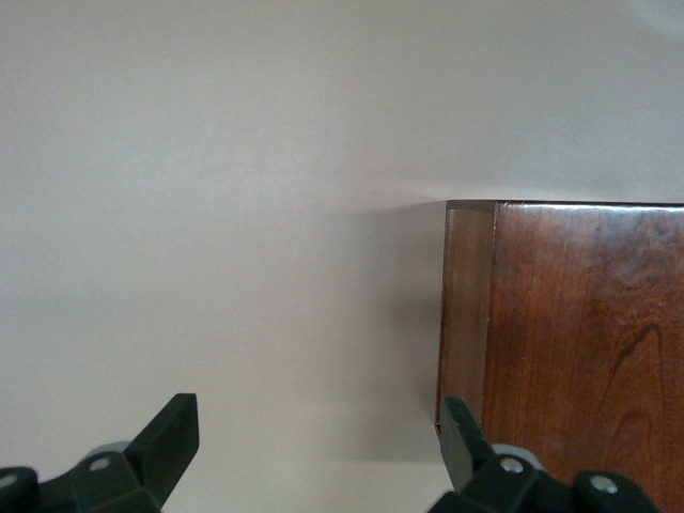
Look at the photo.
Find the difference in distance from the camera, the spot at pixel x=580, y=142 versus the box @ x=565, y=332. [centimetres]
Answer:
18.1cm.
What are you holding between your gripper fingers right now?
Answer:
Nothing, the gripper is empty.
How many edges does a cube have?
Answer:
Twelve edges.
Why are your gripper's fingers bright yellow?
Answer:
They aren't yellow; the gripper's fingers are black.
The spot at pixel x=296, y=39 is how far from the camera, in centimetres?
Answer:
56.8cm.
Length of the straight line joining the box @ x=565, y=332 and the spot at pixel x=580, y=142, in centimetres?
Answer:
32.0cm.
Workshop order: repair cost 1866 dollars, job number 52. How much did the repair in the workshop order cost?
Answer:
The repair cost 1866 dollars.
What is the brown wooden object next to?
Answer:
It is next to a plain pale wall.
